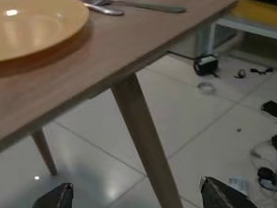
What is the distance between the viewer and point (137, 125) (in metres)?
0.671

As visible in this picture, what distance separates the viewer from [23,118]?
34.7cm

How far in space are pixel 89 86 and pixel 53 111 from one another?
48 millimetres

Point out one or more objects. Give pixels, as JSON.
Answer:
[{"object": "floor", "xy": [237, 131]}]

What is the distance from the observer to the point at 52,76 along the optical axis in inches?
16.12

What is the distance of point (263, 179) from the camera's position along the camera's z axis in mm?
1230

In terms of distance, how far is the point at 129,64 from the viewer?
425 millimetres

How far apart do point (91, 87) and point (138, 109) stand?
26.3cm

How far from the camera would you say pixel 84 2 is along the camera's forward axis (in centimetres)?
58.8

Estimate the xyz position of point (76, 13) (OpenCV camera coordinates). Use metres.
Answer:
(-0.079, -0.113, 0.506)

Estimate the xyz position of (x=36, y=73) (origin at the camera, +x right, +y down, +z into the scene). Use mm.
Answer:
(-110, -32, 416)

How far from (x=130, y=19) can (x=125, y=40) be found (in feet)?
0.214

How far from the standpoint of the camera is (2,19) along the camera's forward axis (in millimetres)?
529

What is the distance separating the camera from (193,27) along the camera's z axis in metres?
0.499
